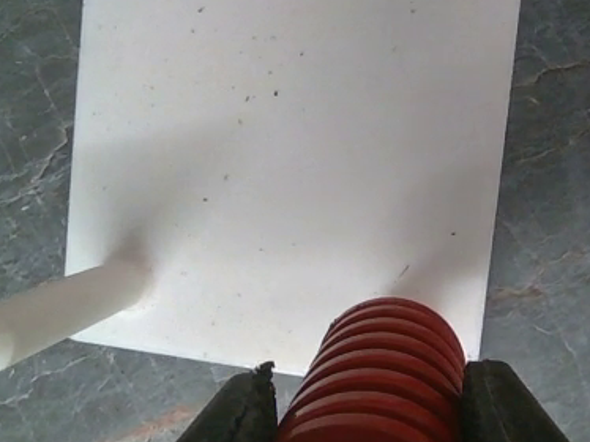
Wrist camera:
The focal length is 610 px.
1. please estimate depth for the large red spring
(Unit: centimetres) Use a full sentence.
The large red spring sits 7.8 cm from the camera.
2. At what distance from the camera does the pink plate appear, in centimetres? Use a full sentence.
I can't spot any pink plate.
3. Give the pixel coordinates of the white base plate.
x=298, y=81
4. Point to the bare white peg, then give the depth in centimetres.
x=46, y=318, 13.7 cm
